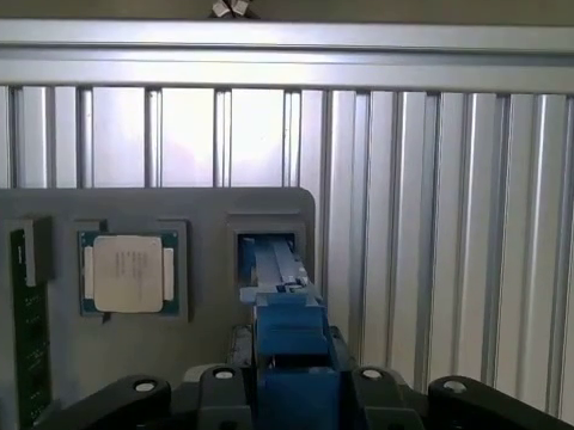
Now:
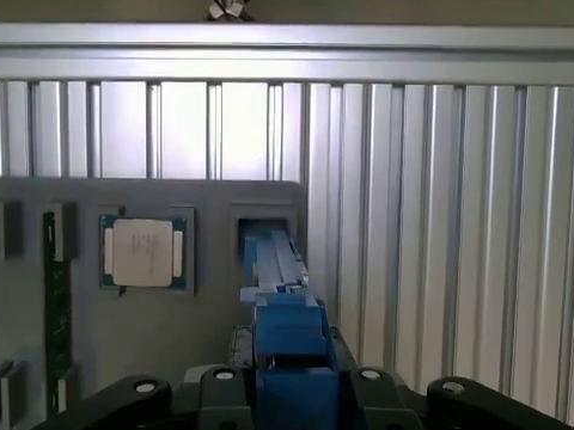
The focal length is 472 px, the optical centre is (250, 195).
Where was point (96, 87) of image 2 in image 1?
[87, 93]
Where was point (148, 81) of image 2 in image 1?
[147, 87]
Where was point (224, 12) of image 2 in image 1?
[229, 10]
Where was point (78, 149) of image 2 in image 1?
[66, 160]
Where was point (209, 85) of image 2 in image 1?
[217, 91]
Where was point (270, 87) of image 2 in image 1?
[283, 94]
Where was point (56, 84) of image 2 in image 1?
[42, 89]
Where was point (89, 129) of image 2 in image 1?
[79, 142]
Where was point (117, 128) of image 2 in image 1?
[112, 140]
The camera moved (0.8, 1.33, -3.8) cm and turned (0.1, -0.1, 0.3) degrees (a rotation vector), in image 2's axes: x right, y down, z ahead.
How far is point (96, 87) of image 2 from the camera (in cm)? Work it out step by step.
In image 1: (87, 93)
Lens distortion: small
Corrected for the turn = (87, 93) rotated by (-0.1, 0.1, -0.3) degrees = (87, 95)
Parallax in x = 87 - 96 = -9 px, too small to triangulate
Depth ~ 30.6 cm
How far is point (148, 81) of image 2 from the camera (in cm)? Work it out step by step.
In image 1: (147, 87)
Lens distortion: small
Corrected for the turn = (147, 87) rotated by (-0.1, 0.1, -0.3) degrees = (147, 88)
Parallax in y = 88 - 81 = 7 px, too small to triangulate
Depth ~ 30.4 cm
